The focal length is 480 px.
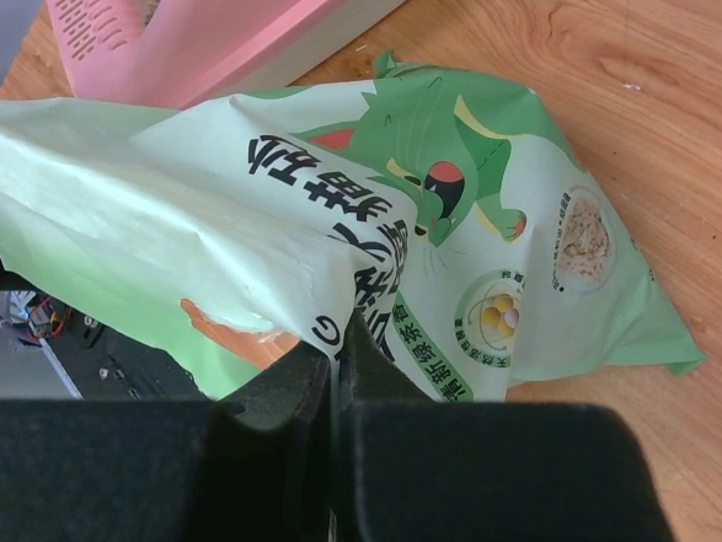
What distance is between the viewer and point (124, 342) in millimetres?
441

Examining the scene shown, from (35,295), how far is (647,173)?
57.0 centimetres

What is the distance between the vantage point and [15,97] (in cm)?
54.4

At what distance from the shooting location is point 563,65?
29.6 cm

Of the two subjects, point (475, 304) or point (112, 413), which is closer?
point (112, 413)

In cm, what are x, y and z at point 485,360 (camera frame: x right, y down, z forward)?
(5.1, 3.6, 19.5)

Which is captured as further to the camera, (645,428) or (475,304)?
(645,428)

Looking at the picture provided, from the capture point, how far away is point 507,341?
0.198 m

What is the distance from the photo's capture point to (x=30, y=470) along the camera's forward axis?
0.104ft

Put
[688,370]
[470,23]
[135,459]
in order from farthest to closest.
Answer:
[470,23] → [688,370] → [135,459]

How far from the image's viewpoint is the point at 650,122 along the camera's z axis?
0.275 metres

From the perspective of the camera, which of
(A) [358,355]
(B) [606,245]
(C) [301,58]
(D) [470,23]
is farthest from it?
(C) [301,58]

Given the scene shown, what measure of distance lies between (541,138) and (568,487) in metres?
0.217

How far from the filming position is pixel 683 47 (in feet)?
0.883

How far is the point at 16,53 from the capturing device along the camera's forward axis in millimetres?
602

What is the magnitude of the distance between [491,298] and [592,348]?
0.261 ft

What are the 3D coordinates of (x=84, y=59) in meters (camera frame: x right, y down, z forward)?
(-0.207, -0.158, 0.351)

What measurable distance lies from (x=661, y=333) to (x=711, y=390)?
0.146ft

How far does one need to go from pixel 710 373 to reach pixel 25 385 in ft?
1.981

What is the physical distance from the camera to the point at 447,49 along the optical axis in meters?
0.329

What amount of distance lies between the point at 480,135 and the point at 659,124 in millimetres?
129

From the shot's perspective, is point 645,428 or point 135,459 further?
point 645,428

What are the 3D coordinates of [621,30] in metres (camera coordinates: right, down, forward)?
(0.158, -0.146, 0.283)
